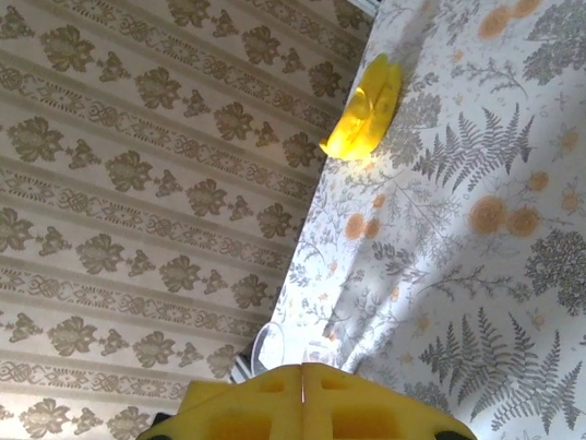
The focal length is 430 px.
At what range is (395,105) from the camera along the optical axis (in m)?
0.60

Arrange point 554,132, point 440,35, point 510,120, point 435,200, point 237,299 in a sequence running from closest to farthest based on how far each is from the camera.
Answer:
point 554,132 < point 510,120 < point 435,200 < point 440,35 < point 237,299

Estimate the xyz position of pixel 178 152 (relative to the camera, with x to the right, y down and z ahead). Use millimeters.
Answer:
(-192, -113, 715)

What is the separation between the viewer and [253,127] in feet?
2.51

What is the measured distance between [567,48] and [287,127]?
475 millimetres

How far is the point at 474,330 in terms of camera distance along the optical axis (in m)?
0.40

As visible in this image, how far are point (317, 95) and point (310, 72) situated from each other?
0.04 m

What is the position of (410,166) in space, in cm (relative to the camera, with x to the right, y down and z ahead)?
(15.1, -6.9, 54.7)

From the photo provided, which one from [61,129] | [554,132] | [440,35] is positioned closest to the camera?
[554,132]

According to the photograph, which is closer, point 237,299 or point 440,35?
point 440,35

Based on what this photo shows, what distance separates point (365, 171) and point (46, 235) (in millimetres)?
494

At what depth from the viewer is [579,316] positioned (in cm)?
32.4

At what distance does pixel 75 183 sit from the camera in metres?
0.66

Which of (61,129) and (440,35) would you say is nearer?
(440,35)

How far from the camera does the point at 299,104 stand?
0.79 meters

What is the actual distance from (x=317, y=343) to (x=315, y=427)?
564 mm

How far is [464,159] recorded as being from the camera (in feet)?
1.55

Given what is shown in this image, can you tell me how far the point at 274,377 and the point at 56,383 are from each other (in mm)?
750

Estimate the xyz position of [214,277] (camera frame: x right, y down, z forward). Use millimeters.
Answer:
(-143, 105, 775)

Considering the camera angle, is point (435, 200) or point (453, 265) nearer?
point (453, 265)

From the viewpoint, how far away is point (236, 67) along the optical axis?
0.73 m

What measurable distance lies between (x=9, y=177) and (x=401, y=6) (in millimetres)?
655

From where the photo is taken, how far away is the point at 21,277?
64.4 cm
